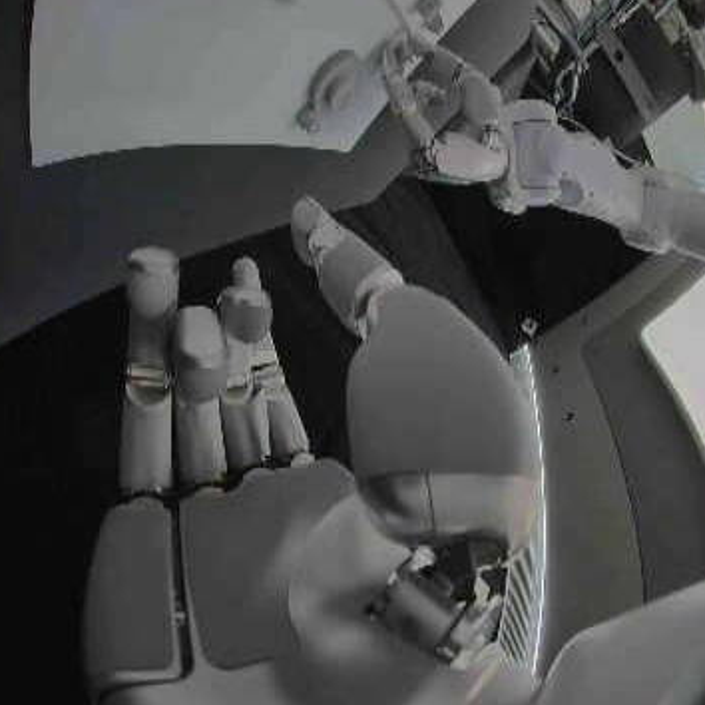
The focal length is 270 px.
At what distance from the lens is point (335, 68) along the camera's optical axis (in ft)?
0.563

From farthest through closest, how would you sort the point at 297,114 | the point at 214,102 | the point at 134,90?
1. the point at 297,114
2. the point at 214,102
3. the point at 134,90

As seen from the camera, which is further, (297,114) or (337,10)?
(297,114)

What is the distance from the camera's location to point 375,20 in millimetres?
159

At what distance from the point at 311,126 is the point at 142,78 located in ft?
0.527

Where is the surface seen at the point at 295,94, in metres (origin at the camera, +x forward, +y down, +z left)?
(0.183, -0.176, 0.044)

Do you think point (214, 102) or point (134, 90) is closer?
point (134, 90)

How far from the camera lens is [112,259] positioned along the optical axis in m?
0.177

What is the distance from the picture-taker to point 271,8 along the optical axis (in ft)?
0.335

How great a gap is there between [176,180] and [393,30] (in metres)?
0.237

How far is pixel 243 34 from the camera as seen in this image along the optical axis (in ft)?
0.350

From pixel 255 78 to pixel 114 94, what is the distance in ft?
0.332

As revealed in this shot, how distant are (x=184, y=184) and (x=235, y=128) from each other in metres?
0.063

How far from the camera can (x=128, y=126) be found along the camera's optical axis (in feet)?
0.326

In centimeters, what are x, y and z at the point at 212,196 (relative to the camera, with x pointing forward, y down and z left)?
(22.9, -12.6, 14.1)

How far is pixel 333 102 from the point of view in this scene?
19.7 cm

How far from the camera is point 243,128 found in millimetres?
177

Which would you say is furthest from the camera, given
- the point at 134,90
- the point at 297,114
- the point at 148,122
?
the point at 297,114

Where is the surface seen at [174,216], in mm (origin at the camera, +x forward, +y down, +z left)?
(206, -102, 170)

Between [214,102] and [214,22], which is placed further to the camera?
[214,102]

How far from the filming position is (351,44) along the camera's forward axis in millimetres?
170

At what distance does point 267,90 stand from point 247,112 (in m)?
0.022
